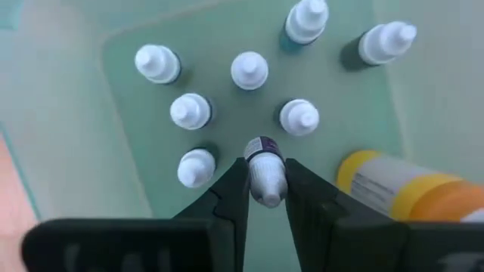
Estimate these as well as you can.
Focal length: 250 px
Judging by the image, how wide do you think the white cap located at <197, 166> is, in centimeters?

That'd be about 2.0cm.

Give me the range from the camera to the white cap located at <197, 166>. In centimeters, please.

12.8cm or so.

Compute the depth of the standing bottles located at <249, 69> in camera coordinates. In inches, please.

The standing bottles located at <249, 69> sits about 5.0in away.

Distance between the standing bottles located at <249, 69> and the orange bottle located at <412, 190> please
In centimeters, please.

Best guess: 9.7cm.

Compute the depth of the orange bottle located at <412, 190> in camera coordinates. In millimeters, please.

115mm, roughly.

